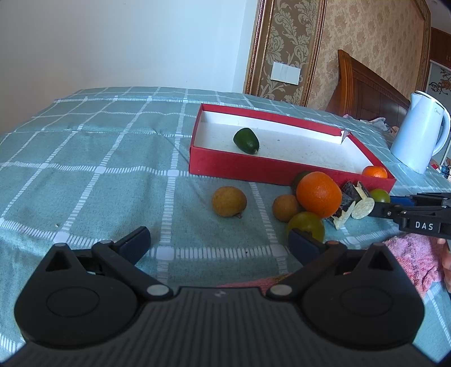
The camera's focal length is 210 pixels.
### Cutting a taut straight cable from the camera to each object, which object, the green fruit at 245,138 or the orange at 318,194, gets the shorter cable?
the orange

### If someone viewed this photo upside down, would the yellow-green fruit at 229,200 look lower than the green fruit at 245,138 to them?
no

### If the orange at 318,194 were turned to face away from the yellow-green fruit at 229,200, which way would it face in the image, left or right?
right

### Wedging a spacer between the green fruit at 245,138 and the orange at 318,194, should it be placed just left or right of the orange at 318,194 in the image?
left

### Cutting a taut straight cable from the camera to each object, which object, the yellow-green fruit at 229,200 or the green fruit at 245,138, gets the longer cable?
the green fruit

